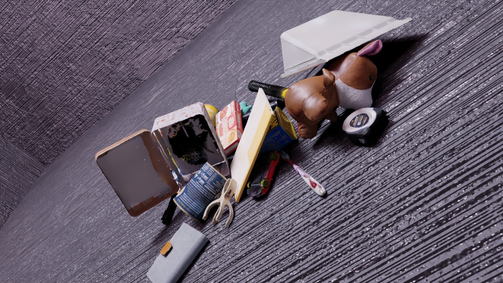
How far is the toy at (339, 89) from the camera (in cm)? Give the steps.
Endpoints: (285, 99), (382, 47)
True size ≈ 20.7 cm
Size in the image = √((382 - 285)² + (99 - 47)²) = 110 px
Focal length ≈ 360 px
Distance = focal length · true size / size in the image = 360 · 20.7 / 110 = 67.7 cm
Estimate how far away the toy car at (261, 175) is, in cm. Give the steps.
Endpoints: (272, 151), (254, 198)
True size ≈ 10.2 cm
Size in the image = √((272 - 254)² + (198 - 151)²) = 50 px
Distance = focal length · true size / size in the image = 360 · 10.2 / 50 = 73.4 cm
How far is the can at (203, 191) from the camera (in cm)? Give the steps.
Endpoints: (219, 172), (184, 212)
True size ≈ 11.6 cm
Size in the image = √((219 - 184)² + (212 - 172)²) = 53 px
Distance = focal length · true size / size in the image = 360 · 11.6 / 53 = 78.8 cm
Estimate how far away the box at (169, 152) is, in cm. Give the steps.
Endpoints: (108, 181), (216, 133)
True size ≈ 27.5 cm
Size in the image = √((216 - 108)² + (181 - 133)²) = 118 px
Distance = focal length · true size / size in the image = 360 · 27.5 / 118 = 83.9 cm
